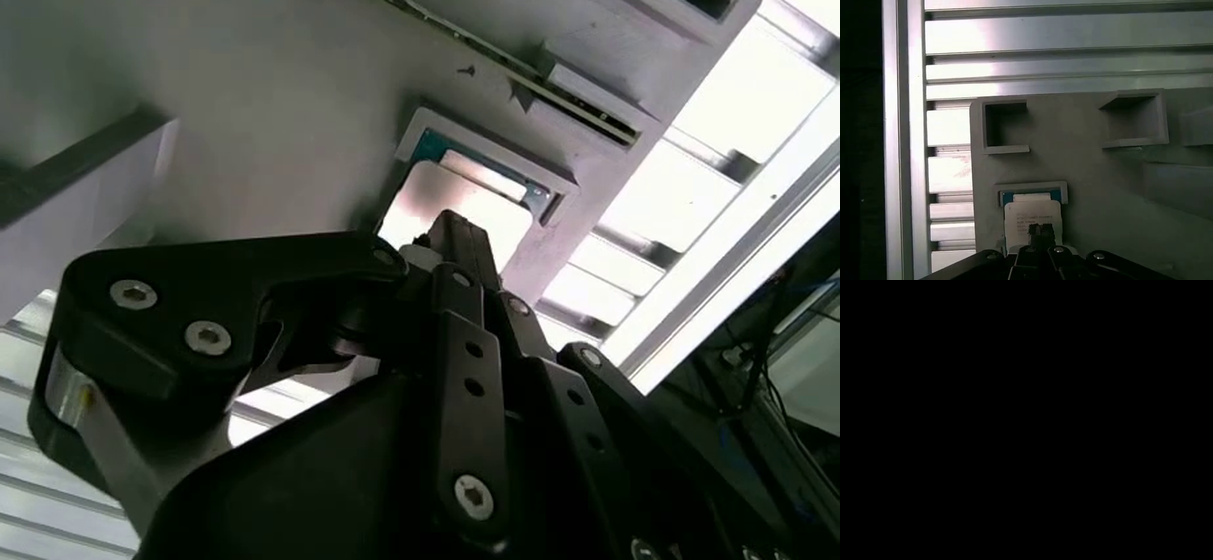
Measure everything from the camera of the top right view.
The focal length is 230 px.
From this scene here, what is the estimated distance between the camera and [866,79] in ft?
3.377

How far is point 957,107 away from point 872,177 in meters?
1.048

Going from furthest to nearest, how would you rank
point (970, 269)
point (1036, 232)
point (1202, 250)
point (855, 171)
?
point (855, 171) > point (1202, 250) > point (1036, 232) > point (970, 269)

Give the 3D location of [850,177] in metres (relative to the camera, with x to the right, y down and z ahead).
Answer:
(-0.782, 0.151, 1.020)

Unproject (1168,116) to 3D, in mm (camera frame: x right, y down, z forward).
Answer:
(121, -23, 194)

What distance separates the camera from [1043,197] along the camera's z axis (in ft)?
0.581

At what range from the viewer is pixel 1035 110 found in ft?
0.637

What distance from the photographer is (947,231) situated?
0.195 meters

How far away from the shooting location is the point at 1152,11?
0.204 meters

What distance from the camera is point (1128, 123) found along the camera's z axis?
19.2cm

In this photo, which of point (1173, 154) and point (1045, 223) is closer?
point (1045, 223)

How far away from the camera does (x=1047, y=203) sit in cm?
17.4

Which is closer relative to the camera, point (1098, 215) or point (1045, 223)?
point (1045, 223)

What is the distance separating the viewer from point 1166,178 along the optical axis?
163mm

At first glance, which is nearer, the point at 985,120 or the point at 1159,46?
the point at 985,120

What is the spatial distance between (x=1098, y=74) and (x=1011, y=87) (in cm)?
7.7

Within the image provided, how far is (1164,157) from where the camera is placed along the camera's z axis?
19.2 centimetres

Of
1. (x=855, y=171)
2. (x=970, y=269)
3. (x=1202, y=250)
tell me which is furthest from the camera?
(x=855, y=171)

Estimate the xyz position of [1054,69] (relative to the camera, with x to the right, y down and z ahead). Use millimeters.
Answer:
(25, -64, 202)

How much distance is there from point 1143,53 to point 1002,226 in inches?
7.59

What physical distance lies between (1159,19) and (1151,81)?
56 millimetres

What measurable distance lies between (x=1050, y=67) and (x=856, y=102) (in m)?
1.147

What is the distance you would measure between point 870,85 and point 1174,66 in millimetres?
1188
